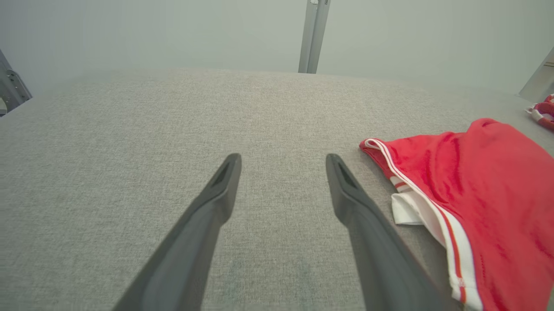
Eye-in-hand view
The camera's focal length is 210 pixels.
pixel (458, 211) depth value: 0.17 m
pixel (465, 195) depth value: 0.18 m
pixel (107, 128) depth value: 0.24 m
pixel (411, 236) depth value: 0.17 m
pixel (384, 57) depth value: 0.76 m
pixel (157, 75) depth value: 0.37 m
